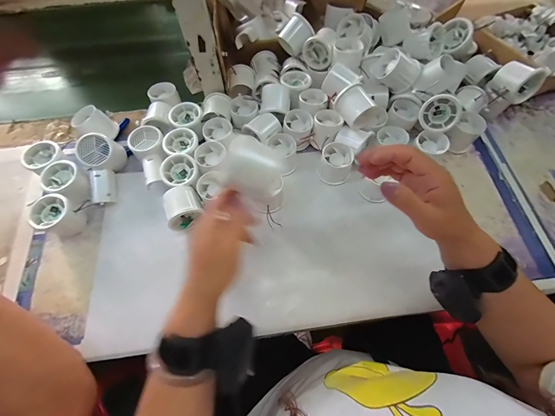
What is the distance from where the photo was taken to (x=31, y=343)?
0.314 m

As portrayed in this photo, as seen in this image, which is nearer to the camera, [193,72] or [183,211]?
[183,211]

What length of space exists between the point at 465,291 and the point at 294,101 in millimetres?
403

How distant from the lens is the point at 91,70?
0.637 meters

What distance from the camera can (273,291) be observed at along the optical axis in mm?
389

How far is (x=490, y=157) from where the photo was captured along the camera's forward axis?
1.591ft

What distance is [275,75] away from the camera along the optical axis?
51.6 centimetres

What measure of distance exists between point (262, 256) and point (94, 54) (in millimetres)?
635

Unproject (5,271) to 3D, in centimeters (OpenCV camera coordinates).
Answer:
(-41.9, 9.9, 41.5)

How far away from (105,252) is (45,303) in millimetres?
101

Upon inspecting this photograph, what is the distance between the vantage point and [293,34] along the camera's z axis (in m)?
0.495

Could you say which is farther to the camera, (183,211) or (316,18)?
(316,18)

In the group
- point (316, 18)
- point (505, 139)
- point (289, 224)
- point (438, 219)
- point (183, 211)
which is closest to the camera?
point (438, 219)

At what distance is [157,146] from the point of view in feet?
1.491

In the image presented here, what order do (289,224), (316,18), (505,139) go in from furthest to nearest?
(316,18), (505,139), (289,224)

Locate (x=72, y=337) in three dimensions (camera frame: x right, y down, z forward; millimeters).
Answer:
(-286, 180, 375)

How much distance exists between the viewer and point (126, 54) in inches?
25.78

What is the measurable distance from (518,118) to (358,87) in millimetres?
353

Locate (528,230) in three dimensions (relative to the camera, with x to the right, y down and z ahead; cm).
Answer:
(40.0, 3.5, 42.8)

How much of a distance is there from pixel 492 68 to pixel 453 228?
0.413 metres

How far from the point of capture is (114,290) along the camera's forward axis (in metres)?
0.409

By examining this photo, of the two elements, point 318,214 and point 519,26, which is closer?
point 318,214

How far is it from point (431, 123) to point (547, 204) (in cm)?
23.5
